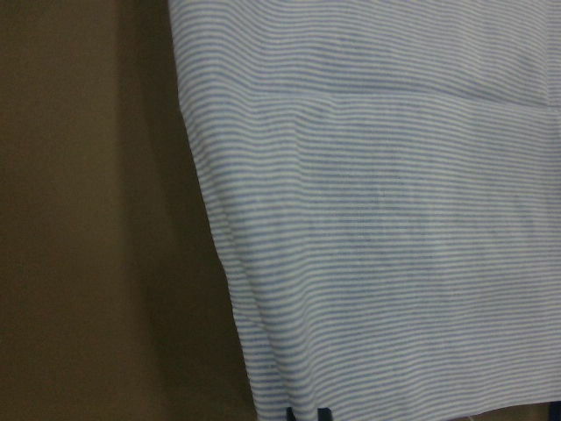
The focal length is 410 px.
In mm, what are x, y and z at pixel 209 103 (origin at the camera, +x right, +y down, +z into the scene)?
(-26, -41, 151)

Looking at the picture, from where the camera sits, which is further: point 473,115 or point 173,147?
point 473,115

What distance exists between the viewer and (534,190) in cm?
22.3

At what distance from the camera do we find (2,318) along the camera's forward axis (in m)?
0.147

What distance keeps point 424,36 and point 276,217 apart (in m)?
0.124

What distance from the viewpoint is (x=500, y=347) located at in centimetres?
20.7

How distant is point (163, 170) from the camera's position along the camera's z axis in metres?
0.167

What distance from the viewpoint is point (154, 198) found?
0.544ft

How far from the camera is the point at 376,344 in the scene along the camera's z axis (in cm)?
18.3

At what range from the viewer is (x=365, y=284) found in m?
0.182

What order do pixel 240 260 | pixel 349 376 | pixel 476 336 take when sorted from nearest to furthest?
pixel 240 260
pixel 349 376
pixel 476 336

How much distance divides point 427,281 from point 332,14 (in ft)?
0.427

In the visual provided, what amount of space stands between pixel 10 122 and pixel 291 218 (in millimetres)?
111

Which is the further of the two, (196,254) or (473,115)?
(473,115)

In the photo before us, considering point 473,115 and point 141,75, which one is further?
point 473,115

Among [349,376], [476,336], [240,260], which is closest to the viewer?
[240,260]

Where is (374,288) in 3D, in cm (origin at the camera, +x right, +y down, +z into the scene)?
(4.2, 3.4, 18.4)

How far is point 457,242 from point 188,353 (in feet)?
0.445

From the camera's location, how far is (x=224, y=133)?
5.93 inches

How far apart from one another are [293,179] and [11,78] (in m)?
0.112

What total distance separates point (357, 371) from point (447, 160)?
0.109 m

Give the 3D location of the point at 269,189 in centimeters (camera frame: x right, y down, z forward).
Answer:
(-0.4, -0.9, 15.6)

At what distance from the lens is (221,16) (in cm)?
15.6
